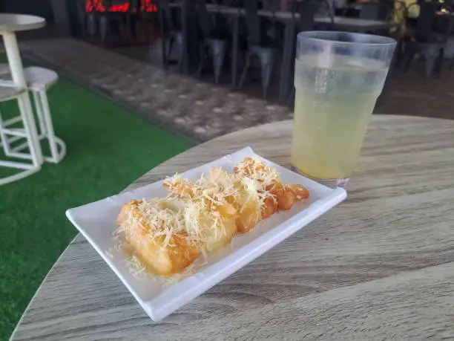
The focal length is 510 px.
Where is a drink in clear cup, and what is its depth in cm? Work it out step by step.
Position in the image: (334, 100)
Endpoints: (317, 179), (351, 33)
Span in the image = √((351 − 317)² + (179 − 33)²) = 150 px
Real span ≈ 13.5 cm
Distance from the camera = focal length × real span ÷ span in the image = 510 × 13.5 ÷ 150 = 45.9 cm
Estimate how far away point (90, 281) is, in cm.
35.0
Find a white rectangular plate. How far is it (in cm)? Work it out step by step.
Position in the image: (219, 261)
Endpoints: (102, 256), (344, 198)
Span in the image = √((344 − 102)² + (256 − 198)²) = 249 px
Real span ≈ 18.0 cm
Distance from the camera = focal length × real span ÷ span in the image = 510 × 18.0 ÷ 249 = 36.9 cm
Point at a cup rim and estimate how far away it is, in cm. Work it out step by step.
Position in the image: (356, 41)
Endpoints: (297, 35), (396, 41)
Span in the image = √((396 − 297)² + (41 − 35)²) = 99 px
Real span ≈ 8.9 cm
Distance from the camera = focal length × real span ÷ span in the image = 510 × 8.9 ÷ 99 = 45.8 cm
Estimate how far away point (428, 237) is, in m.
0.403
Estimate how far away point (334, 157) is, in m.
0.474
